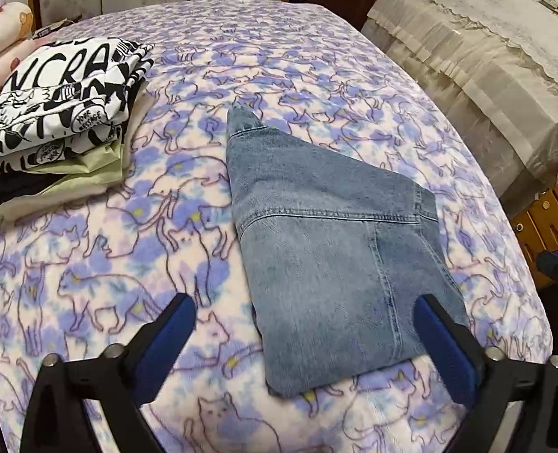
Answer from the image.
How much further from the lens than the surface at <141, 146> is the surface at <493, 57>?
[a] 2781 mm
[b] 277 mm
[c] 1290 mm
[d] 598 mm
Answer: [b] 277 mm
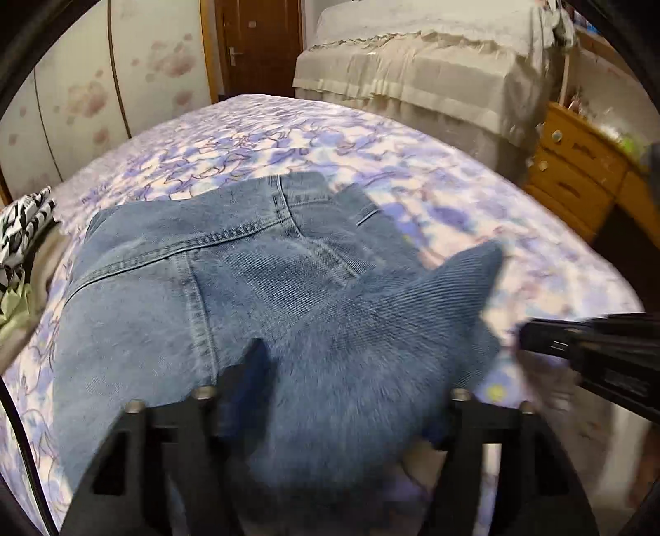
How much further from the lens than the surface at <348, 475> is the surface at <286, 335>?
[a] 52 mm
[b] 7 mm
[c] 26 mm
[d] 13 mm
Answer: [a] 52 mm
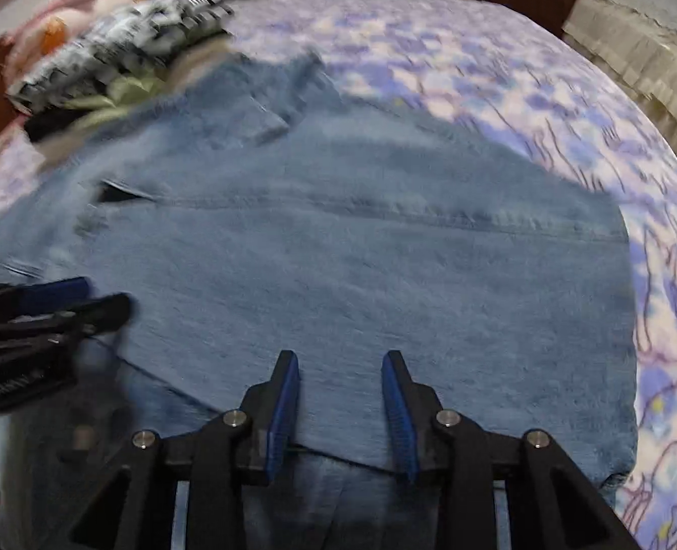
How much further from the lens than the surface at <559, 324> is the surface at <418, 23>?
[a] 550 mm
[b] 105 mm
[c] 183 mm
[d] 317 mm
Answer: [d] 317 mm
